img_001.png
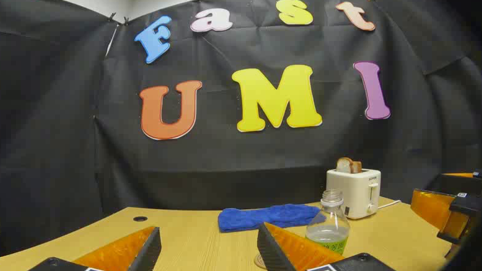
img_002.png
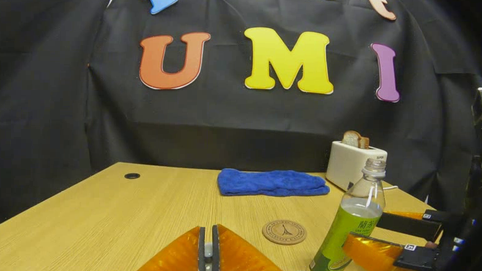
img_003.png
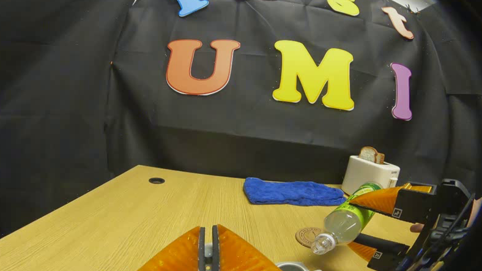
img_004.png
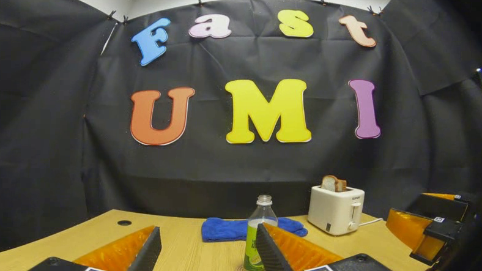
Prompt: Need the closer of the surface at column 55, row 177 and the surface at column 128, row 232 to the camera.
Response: The surface at column 128, row 232.

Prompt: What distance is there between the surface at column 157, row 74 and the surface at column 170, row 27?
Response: 14.9 inches.

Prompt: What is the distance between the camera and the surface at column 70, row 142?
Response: 26.2 inches.

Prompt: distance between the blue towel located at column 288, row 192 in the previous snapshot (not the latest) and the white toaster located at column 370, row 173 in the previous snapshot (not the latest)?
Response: 11.3 inches.

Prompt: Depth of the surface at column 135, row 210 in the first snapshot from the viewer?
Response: 25.2 inches.

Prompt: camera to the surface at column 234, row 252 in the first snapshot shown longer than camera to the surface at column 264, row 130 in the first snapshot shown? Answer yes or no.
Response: No.

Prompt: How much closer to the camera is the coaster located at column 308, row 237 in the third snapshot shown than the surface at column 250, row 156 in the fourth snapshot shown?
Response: 15.6 inches.

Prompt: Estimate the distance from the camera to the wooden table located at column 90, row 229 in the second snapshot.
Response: 9.4 inches.

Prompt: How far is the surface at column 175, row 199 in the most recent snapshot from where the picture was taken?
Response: 27.9 inches.

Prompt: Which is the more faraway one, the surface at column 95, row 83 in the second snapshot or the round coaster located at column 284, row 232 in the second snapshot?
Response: The surface at column 95, row 83 in the second snapshot.

